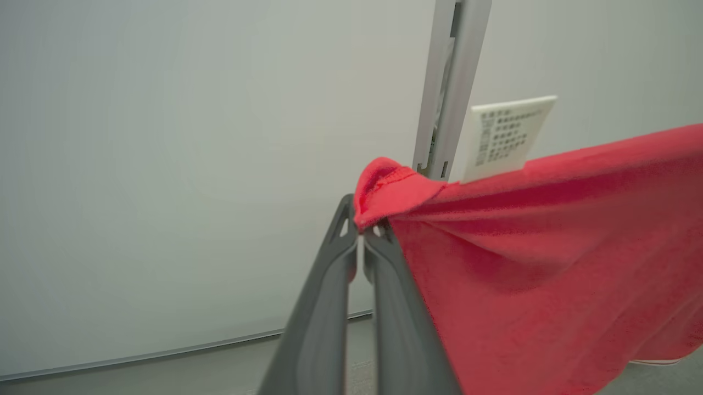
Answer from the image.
(1) Depth estimate for the pale vertical post @ 450,82, please.
Solution: ~39.9 centimeters
(2) Judging by depth only, is the plain pale wall @ 164,164 nearer to the viewer than the point at 303,266? Return a boolean.
Solution: true
(3) What's the depth of the point at 427,55 in this frame?
Solution: ~37.0 centimeters
